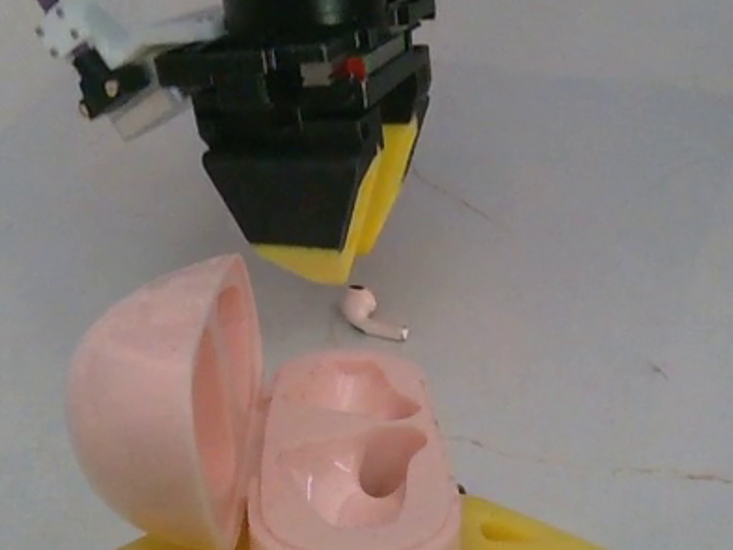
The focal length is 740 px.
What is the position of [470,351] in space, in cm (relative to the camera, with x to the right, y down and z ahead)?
(4.2, 3.1, 29.7)

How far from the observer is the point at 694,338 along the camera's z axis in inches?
11.57

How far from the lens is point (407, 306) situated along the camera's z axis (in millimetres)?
318

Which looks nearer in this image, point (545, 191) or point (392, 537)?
point (392, 537)

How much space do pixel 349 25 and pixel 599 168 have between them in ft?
0.635

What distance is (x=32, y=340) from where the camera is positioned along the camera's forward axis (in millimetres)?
317

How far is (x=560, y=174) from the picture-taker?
379 millimetres

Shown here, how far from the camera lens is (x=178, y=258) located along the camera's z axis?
0.351 meters

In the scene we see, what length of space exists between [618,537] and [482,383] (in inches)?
2.90

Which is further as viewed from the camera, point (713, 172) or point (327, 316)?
point (713, 172)

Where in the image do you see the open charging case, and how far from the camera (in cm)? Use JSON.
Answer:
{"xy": [347, 504], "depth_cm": 7.4}

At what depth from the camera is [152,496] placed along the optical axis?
0.064 m

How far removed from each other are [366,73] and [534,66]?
0.877 ft

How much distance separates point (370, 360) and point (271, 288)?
242 mm

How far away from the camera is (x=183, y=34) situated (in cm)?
25.7

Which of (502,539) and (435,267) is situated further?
(435,267)

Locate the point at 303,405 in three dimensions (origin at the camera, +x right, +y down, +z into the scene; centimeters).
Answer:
(-0.7, 1.5, 8.6)

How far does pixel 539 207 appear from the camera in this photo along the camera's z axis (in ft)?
1.184
